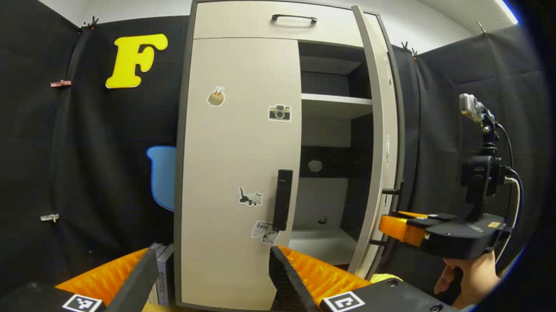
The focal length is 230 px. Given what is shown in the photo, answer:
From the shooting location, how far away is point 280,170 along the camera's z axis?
1.498 feet

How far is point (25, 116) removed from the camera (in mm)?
444

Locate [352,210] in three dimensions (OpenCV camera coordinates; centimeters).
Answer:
(27.0, 21.3, 75.1)

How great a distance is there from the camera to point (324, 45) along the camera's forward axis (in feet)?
1.698

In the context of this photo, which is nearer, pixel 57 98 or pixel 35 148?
pixel 35 148

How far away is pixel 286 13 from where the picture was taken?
0.492 m

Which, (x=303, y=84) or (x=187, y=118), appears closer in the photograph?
(x=187, y=118)

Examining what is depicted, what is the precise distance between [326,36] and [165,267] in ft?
2.881

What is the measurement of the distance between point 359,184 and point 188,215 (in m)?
0.535

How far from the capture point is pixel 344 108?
60.8 centimetres

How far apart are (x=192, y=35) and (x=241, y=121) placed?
0.284 meters

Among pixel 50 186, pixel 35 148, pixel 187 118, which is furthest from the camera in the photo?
pixel 50 186

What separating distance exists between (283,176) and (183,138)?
23.5 centimetres

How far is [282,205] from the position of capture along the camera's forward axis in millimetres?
460

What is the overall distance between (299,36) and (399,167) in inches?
16.50

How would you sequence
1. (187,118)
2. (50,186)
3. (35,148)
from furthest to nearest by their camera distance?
(50,186) > (35,148) > (187,118)

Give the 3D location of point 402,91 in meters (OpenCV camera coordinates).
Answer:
(0.311, -0.161, 0.471)

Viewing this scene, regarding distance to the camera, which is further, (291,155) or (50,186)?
(50,186)

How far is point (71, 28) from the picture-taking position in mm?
608

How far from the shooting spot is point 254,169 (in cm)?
48.6

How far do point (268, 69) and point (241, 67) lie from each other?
0.062 meters

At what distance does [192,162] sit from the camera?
1.534ft

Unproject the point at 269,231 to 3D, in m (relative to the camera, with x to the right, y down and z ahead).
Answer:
(-0.011, 0.196, 0.499)
